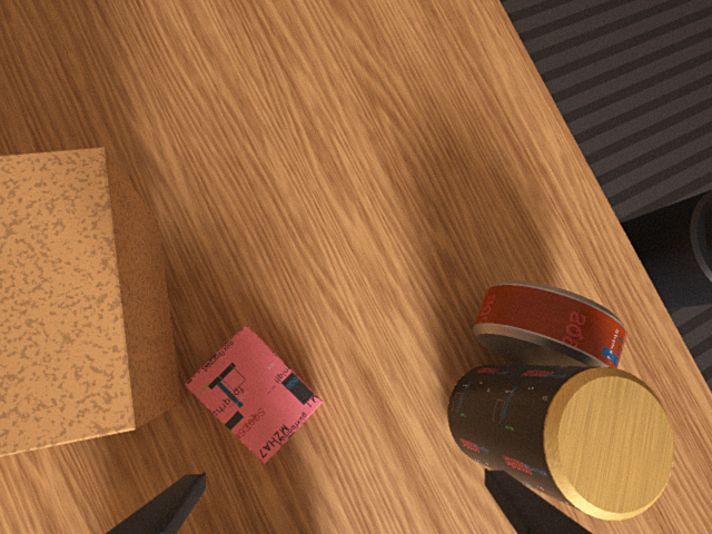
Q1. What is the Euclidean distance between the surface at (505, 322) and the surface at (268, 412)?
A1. approx. 14.6 centimetres

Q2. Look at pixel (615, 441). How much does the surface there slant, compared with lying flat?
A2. approx. 0°

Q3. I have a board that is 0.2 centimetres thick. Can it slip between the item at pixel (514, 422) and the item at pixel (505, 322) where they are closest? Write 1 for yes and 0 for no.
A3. 1

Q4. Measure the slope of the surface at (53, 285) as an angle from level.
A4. approx. 0°

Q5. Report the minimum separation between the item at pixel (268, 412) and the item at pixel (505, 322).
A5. approx. 10.4 centimetres

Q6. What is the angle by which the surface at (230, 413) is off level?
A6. approx. 0°

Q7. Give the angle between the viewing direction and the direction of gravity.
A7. approx. 15°

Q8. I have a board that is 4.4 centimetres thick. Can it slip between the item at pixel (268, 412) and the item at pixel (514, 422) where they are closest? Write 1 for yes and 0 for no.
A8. 1

